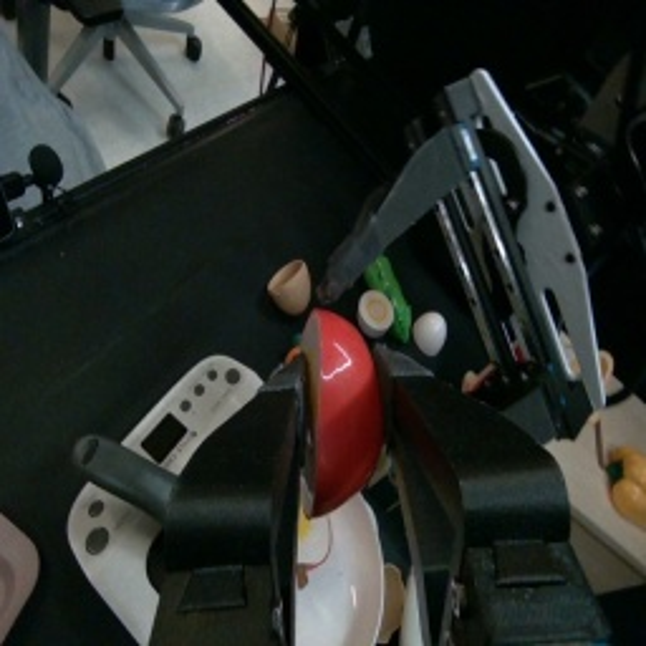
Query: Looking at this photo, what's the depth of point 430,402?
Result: approximately 3.9 inches
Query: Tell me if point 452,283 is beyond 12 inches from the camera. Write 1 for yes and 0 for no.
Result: 1
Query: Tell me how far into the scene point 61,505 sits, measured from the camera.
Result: approximately 9.7 inches
